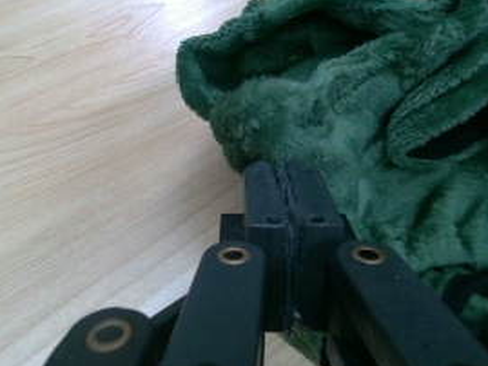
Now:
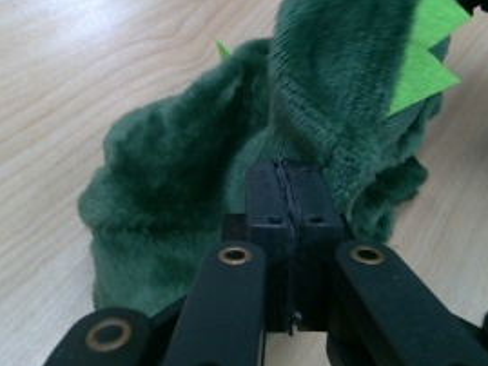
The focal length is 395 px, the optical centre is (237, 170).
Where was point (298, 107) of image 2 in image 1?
moved
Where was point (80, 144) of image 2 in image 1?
hidden
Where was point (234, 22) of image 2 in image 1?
hidden
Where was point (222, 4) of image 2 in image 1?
hidden
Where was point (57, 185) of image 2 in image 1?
hidden
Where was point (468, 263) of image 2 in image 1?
out of view
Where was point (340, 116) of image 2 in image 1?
moved
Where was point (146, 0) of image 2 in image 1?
hidden
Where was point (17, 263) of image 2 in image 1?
out of view
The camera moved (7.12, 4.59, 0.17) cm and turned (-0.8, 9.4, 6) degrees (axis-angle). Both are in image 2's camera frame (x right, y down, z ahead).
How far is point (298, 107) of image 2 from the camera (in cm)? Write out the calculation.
In image 1: it moved, so can't triangulate
Depth by eye ≈ 10.2 cm
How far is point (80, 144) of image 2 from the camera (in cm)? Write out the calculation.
In image 1: hidden, so can't triangulate
Depth by eye ≈ 20.3 cm
